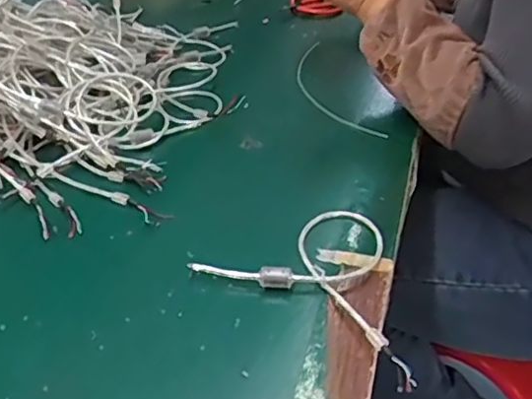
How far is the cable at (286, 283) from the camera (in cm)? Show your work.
Endpoints: (188, 263), (412, 390)
Physical size: about 20.9 cm
Size in the image = sqrt((412 - 188)^2 + (390 - 263)^2) = 257 px
Focal length: about 610 px
Distance = focal length * physical size / size in the image = 610 * 20.9 / 257 = 49.6 cm
